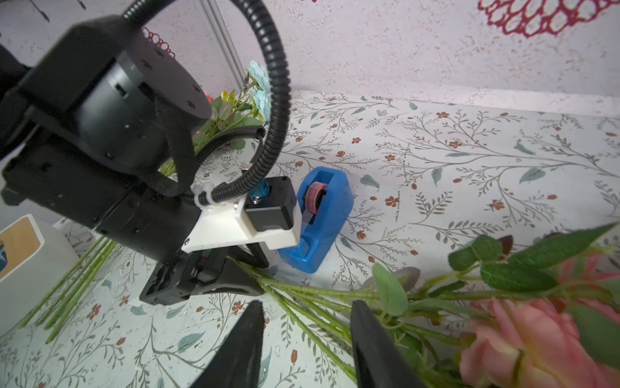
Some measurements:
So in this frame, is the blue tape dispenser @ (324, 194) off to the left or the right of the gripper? Right
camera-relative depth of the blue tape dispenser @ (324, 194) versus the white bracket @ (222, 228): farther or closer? Farther
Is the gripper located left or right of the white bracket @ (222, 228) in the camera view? Right
